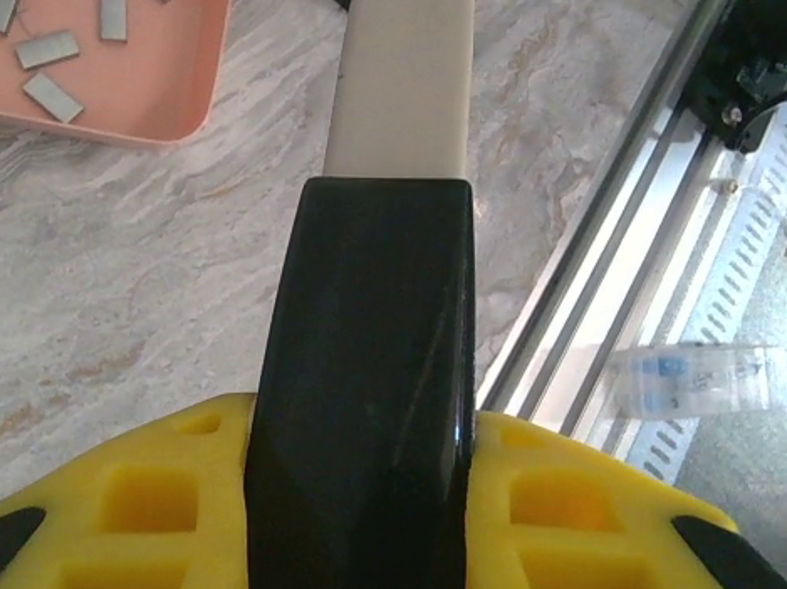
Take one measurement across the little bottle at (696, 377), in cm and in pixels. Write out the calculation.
Real span ≈ 4.6 cm
Edge pixels: (693, 343), (700, 417)
Apparent span = sqrt((700 - 693)^2 + (417 - 343)^2) = 74 px
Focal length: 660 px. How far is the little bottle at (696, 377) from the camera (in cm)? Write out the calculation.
Distance = focal length * real span / apparent span = 660 * 4.6 / 74 = 41.0 cm
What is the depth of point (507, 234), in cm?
39.4
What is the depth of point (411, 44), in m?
0.113
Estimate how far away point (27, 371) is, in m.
0.292
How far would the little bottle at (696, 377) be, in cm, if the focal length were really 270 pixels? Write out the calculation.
Distance = focal length * real span / apparent span = 270 * 4.6 / 74 = 16.8 cm
